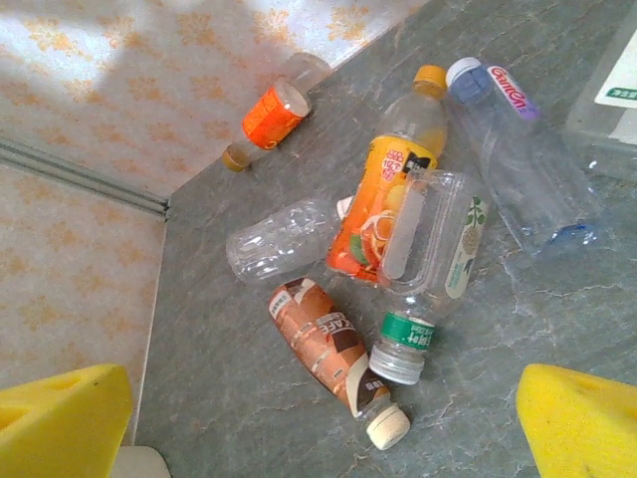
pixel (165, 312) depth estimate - 26.1 in
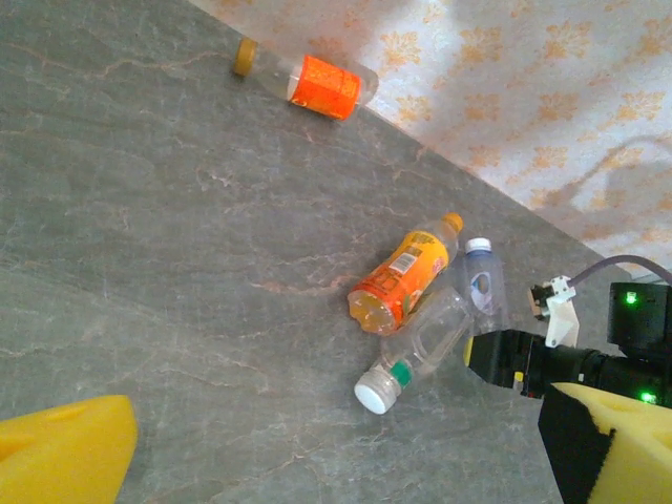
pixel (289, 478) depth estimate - 14.7 in
